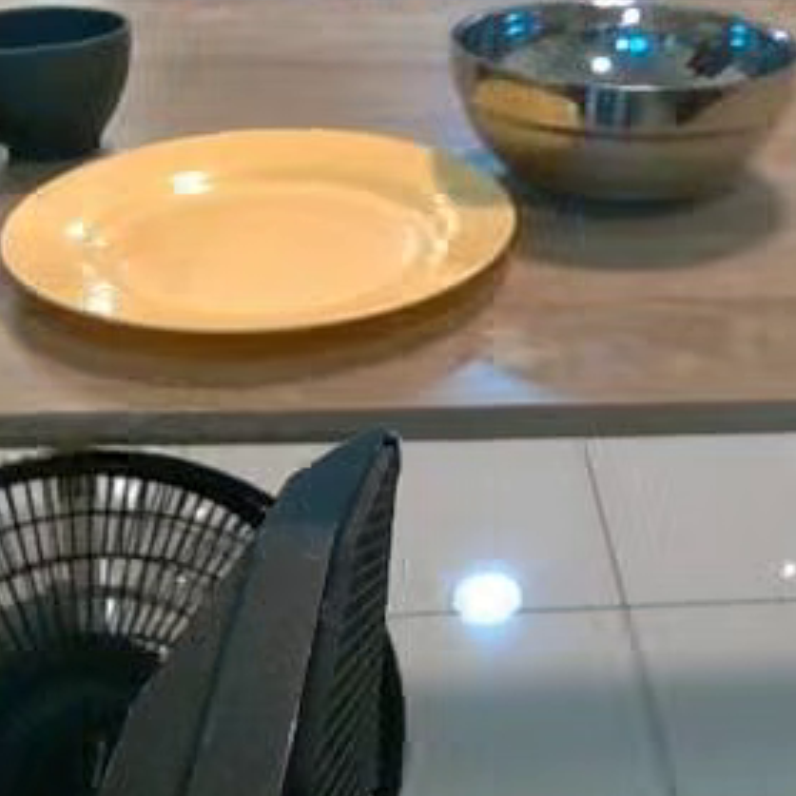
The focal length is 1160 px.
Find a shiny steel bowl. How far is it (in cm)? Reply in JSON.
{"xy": [654, 118], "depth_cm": 50.2}
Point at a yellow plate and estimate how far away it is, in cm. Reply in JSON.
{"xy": [218, 232], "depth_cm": 47.6}
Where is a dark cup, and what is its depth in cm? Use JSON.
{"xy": [67, 95], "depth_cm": 56.7}
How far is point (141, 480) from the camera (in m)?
0.572
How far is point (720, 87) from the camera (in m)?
0.497
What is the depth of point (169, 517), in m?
0.577
